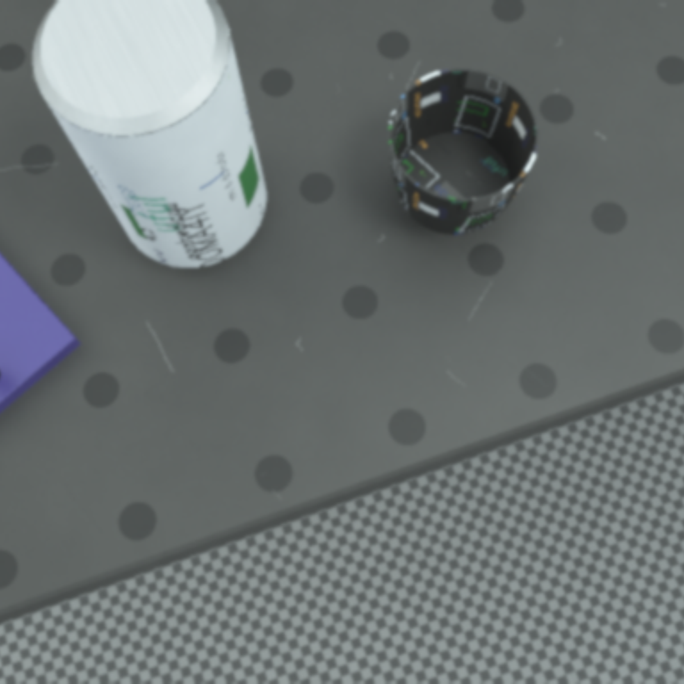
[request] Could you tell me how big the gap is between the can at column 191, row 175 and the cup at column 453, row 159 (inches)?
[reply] 2.1 in
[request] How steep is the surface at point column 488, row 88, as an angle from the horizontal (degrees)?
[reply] 87 degrees
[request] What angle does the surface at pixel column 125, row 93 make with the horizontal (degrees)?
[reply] 0 degrees
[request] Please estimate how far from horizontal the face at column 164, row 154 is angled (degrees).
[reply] 90 degrees
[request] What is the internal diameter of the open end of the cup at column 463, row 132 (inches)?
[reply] 2.3 in
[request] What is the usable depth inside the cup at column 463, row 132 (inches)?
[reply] 1.7 in
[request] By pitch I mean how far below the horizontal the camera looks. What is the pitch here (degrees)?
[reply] 73 degrees
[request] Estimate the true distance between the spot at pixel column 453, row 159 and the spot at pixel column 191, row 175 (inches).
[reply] 5.5 in
